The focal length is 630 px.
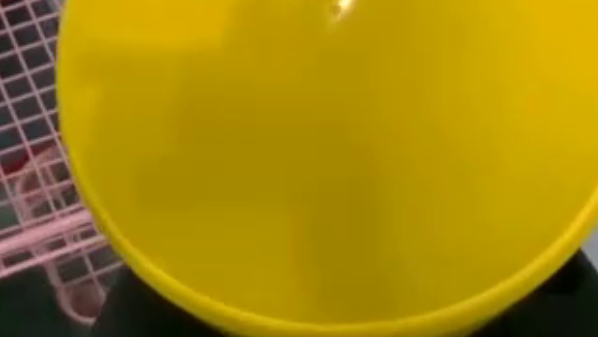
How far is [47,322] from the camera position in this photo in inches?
41.18

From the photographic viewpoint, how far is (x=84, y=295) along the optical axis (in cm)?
100.3

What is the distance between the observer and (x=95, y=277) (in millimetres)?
1001

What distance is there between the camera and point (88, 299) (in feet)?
3.293
